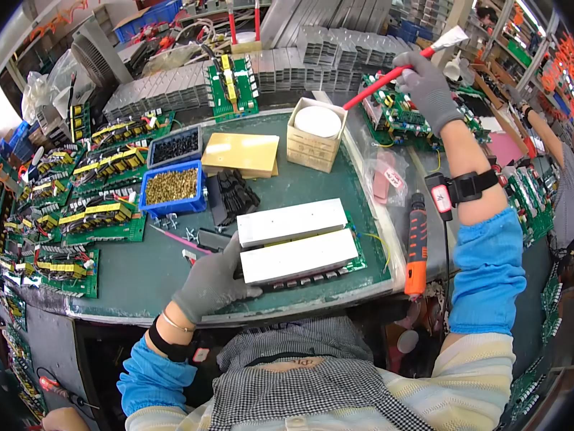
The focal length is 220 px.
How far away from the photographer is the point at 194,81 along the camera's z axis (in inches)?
20.59

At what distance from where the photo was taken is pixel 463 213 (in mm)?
235

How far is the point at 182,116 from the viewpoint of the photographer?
584 mm

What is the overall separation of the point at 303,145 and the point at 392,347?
31.14 inches

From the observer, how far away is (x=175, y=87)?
0.512 metres

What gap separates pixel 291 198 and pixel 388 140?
0.337m

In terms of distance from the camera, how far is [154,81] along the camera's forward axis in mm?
548

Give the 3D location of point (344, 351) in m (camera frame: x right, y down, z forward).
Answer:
(0.136, 0.321, 0.438)

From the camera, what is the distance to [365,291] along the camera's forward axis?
378 millimetres

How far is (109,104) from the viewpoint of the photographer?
0.516 metres

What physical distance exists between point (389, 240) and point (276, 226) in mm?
240

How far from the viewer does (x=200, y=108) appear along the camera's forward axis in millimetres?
580

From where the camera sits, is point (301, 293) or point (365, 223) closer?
point (301, 293)

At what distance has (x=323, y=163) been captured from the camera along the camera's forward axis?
46.1 cm

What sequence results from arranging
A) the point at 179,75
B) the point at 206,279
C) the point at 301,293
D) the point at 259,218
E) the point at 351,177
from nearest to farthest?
1. the point at 206,279
2. the point at 259,218
3. the point at 301,293
4. the point at 351,177
5. the point at 179,75

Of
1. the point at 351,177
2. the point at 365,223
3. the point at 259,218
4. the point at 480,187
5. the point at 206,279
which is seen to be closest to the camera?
the point at 480,187

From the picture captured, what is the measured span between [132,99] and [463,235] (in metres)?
0.902

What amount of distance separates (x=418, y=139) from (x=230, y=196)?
552mm

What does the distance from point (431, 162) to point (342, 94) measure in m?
0.352

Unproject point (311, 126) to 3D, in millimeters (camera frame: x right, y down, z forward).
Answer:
(48, -174, 408)

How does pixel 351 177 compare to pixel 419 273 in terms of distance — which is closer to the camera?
pixel 419 273

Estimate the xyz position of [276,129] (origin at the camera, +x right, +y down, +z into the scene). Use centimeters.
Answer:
(-2.7, -22.2, 54.3)
